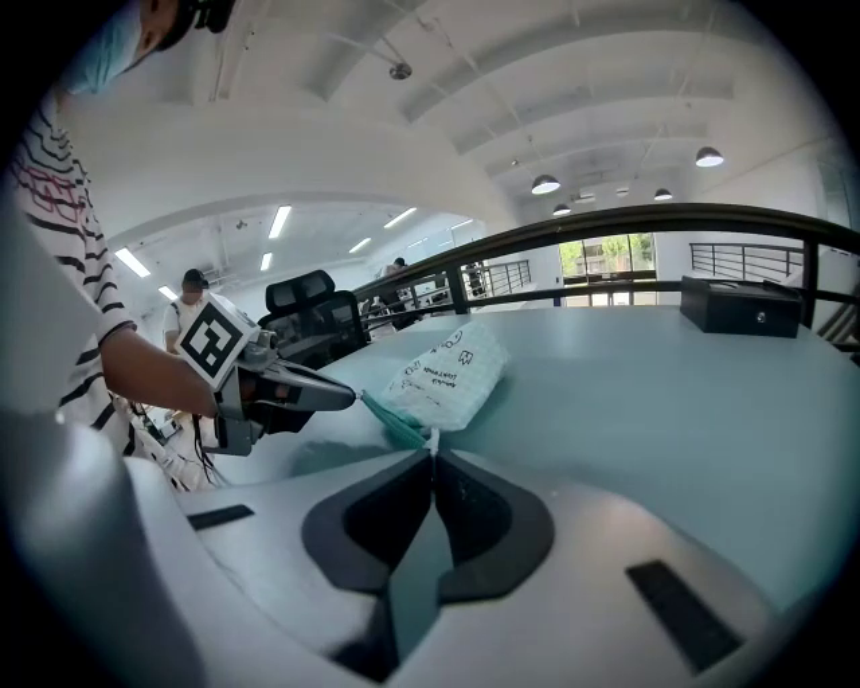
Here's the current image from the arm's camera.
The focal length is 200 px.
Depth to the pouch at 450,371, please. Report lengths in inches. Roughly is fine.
9 inches
